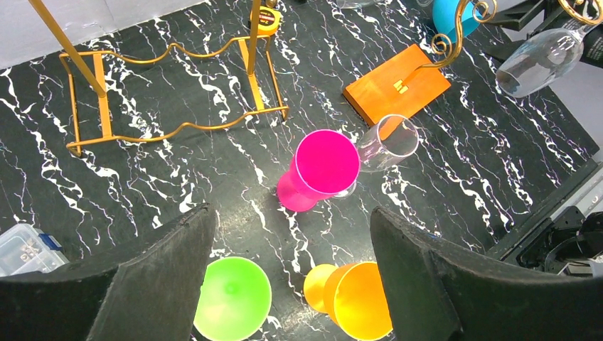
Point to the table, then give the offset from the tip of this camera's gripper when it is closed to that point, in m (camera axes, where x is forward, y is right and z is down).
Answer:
[291,214], offset (0.369, -0.004, 0.051)

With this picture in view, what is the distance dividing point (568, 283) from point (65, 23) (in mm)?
652

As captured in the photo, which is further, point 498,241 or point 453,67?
point 453,67

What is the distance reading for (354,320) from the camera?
13.59 inches

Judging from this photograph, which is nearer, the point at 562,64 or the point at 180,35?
the point at 562,64

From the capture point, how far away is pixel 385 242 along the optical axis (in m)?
0.125

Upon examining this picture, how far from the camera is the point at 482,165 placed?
0.628 metres

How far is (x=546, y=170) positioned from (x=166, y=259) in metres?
0.814

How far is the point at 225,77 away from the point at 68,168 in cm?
29.3

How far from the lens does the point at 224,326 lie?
0.307 metres

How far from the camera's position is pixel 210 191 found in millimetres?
501

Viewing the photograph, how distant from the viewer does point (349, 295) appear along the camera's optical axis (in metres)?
0.357

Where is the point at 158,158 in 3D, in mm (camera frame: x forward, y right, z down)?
(498, -224, -25)

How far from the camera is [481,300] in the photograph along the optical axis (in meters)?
0.060

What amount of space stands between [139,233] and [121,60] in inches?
12.00

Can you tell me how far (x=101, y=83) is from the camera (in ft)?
1.528

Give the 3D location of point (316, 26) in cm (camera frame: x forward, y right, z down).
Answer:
(63.9, 4.4, -30.7)

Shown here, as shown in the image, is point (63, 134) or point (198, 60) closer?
point (63, 134)
